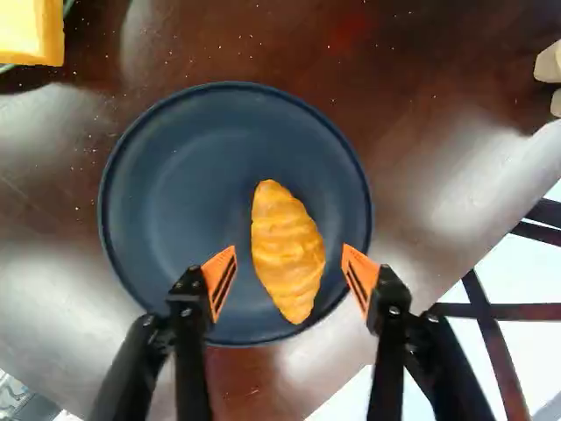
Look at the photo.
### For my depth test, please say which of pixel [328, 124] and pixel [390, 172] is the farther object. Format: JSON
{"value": "pixel [390, 172]"}

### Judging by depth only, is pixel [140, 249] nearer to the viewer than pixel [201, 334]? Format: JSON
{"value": false}

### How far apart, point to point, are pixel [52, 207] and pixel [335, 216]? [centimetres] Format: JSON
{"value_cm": 27.9}

